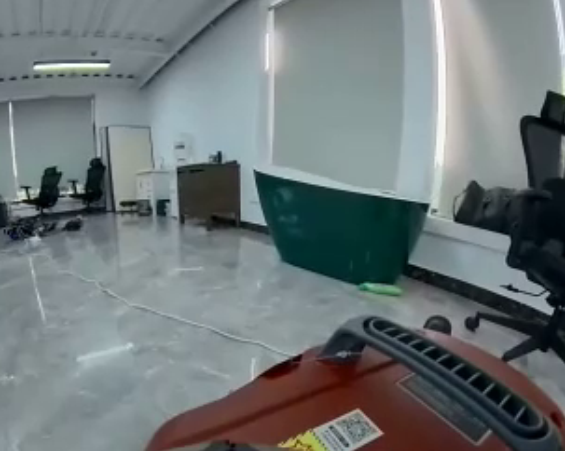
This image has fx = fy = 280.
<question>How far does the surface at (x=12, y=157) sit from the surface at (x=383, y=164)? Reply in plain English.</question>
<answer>They're about 6.58 m apart.</answer>
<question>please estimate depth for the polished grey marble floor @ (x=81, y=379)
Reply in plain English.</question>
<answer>The polished grey marble floor @ (x=81, y=379) sits about 0.60 m away.</answer>
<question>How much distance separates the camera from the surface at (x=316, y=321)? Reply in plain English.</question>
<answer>The surface at (x=316, y=321) sits about 1.14 m away.</answer>
